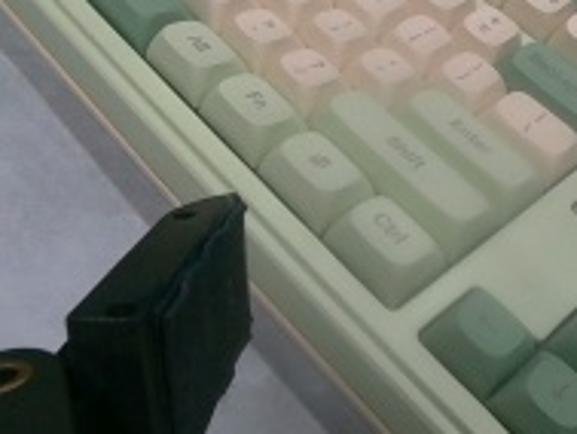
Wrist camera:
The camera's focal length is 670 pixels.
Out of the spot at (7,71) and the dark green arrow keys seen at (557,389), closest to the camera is the dark green arrow keys seen at (557,389).
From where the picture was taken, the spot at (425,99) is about 169 mm away.
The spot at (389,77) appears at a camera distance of 172 mm.
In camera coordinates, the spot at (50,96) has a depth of 195 mm.
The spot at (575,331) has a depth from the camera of 132 mm.
